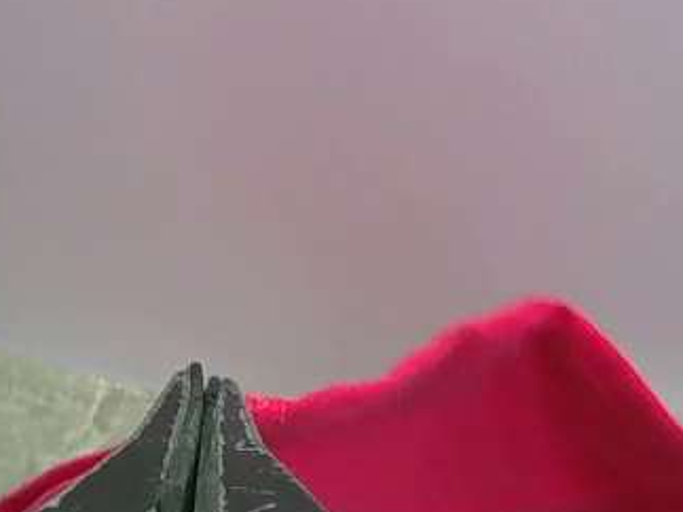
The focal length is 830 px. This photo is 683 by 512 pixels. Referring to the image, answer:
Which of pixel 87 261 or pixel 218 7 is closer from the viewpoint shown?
pixel 218 7

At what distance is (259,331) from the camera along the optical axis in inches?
30.08

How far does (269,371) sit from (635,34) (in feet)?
1.407

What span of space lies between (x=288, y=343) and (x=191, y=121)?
0.256 meters

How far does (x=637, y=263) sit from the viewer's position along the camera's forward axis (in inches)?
29.16

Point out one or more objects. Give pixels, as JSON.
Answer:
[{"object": "cloth", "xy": [563, 441]}]

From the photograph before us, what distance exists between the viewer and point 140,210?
65.9 cm

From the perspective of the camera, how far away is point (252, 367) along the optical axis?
2.620 feet

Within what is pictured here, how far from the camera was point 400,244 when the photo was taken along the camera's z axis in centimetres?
70.6

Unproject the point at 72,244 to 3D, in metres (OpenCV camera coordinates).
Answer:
(-0.226, -0.010, 0.677)

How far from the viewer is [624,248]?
28.65 inches

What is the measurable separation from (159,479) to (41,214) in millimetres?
608

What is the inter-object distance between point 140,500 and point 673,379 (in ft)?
2.784

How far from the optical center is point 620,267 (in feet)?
2.438

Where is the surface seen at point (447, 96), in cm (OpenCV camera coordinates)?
(7.4, -11.4, 61.3)

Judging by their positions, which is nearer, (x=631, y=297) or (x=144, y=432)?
(x=144, y=432)

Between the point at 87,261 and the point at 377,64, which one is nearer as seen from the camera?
the point at 377,64

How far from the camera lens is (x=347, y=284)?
732 mm
